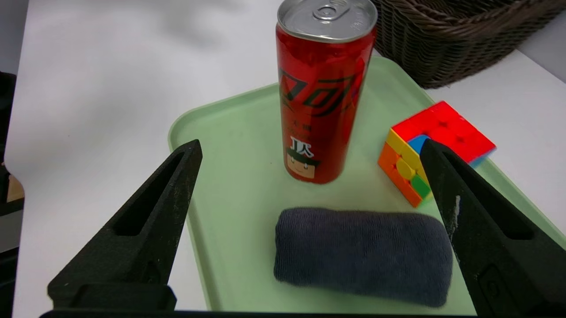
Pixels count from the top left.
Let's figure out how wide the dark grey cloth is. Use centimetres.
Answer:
5.6
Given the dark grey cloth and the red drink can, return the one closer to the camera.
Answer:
red drink can
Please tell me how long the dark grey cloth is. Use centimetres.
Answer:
11.5
